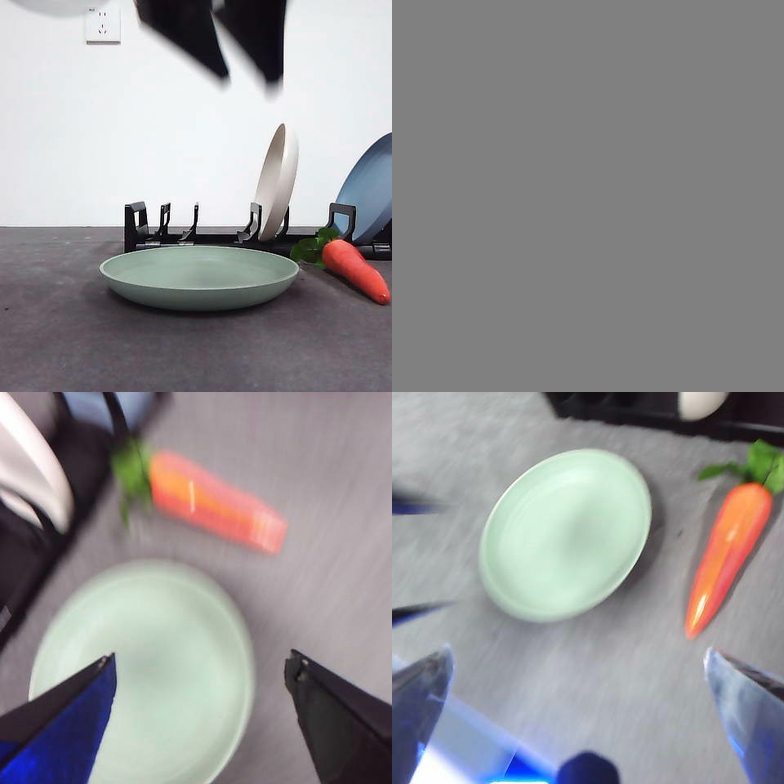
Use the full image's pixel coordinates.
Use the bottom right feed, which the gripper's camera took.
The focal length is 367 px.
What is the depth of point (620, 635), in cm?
36.0
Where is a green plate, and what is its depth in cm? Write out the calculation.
Location: (567, 532)
Opposite edges: (496, 604), (633, 466)
Size in pixels = √((633 − 496)² + (604 − 466)²) = 194 px
Real size ≈ 21.8 cm
Depth = focal length × real size ÷ size in pixels = 367 × 21.8 ÷ 194 = 41.2 cm
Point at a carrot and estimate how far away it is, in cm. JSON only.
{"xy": [727, 555], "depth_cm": 31.9}
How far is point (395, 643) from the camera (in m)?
0.463
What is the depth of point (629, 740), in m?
0.324
